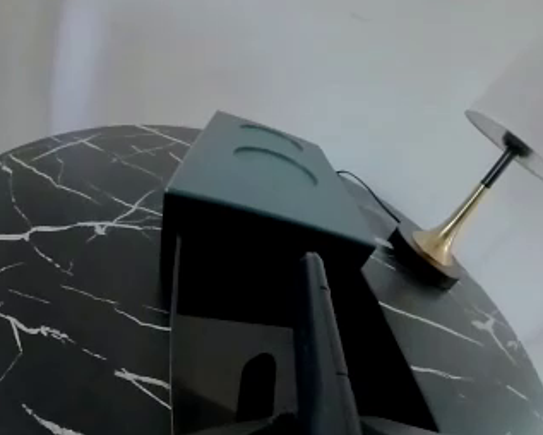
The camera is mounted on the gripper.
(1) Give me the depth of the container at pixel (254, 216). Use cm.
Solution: It's about 16.5 cm away.
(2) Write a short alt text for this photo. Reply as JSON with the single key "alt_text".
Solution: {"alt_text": "A dark box with an open front on a round black marble-patterned table, with a lamp to the right"}
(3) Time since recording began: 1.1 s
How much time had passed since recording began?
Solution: 1.1 s
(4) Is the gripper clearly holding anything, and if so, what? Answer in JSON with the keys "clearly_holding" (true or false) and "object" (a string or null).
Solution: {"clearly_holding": false, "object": null}
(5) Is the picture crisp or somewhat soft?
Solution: Somewhat soft
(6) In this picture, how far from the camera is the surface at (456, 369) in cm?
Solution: Depth: 18.9 cm.
